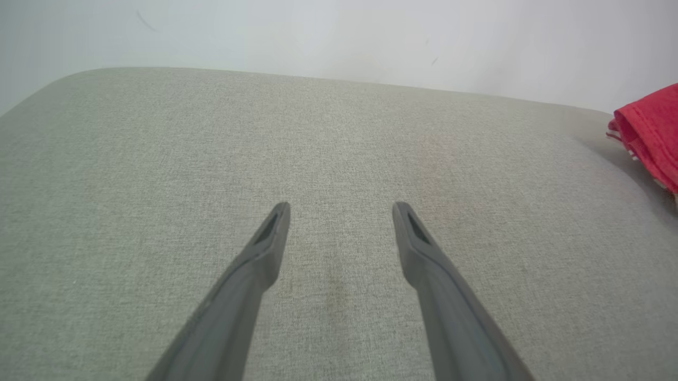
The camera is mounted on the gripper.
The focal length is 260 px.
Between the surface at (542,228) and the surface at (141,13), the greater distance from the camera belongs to the surface at (141,13).
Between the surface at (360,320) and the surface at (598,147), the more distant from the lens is the surface at (598,147).
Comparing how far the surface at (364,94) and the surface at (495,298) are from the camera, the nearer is the surface at (495,298).
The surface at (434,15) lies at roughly 19.6 inches from the camera.
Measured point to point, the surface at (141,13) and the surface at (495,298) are 25.3 inches apart.
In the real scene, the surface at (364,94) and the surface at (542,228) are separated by 9.8 inches, point to point.
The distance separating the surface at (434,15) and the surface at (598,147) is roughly 14.5 inches.
